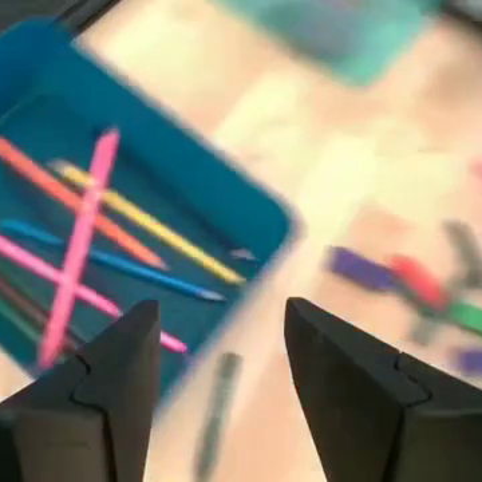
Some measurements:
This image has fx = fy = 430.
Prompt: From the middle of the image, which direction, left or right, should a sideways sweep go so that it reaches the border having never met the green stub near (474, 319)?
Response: left

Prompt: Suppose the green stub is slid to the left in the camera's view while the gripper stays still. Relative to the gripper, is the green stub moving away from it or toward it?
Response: toward it

